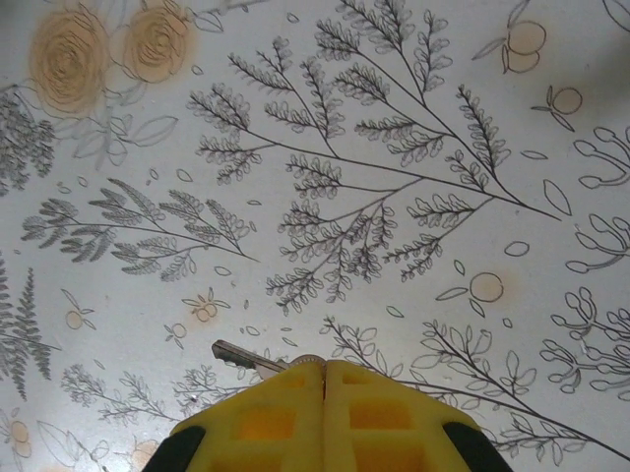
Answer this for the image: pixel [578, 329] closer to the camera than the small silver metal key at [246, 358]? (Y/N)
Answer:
Y
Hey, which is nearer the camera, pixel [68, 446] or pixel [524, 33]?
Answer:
pixel [524, 33]
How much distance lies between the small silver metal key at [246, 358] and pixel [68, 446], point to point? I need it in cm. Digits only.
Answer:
10.2
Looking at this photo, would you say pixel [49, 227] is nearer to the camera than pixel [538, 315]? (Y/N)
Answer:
N
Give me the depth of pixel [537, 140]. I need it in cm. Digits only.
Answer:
10.4
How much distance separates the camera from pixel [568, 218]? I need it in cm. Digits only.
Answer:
10.4
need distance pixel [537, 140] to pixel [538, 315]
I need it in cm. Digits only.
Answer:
4.9
